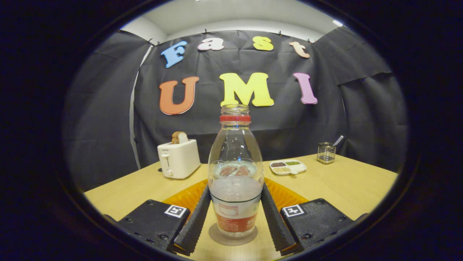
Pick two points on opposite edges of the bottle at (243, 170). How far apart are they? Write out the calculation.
Real span ≈ 5.3 cm
Endpoints: (208, 170), (263, 170)
Span in the image = 263 - 208 = 55 px
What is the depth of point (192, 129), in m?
0.693
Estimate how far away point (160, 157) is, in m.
0.402
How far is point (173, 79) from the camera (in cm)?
71.0
